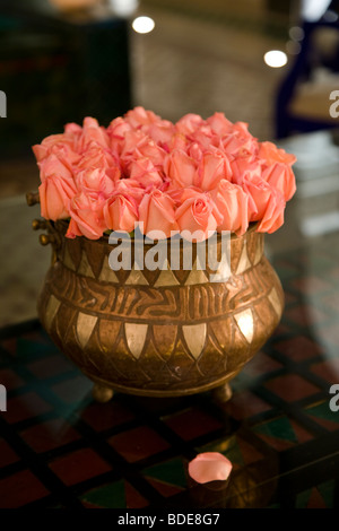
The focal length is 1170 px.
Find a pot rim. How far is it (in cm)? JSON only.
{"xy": [104, 237], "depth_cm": 113.7}
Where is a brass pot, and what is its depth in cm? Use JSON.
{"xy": [157, 316], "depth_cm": 114.8}
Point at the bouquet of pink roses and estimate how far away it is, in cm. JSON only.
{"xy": [162, 177], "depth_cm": 117.9}
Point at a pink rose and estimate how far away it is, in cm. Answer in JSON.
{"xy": [264, 205], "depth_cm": 115.4}
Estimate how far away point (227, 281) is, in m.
1.170
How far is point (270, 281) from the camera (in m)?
1.229
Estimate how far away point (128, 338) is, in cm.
114.6
